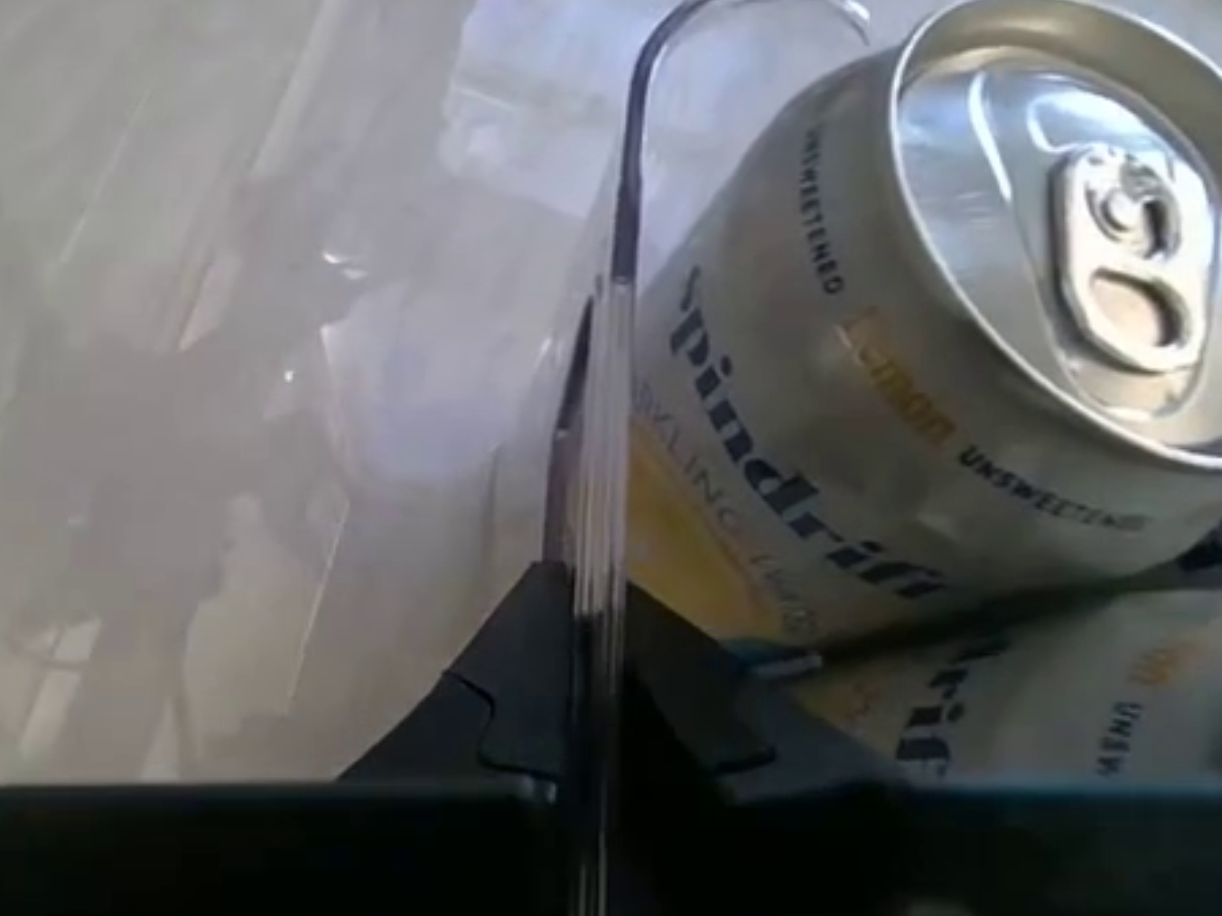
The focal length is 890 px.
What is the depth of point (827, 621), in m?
0.110
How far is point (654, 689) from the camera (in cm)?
7.2
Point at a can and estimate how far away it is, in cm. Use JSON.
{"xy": [987, 307], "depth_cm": 8.5}
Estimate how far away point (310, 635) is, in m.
0.180
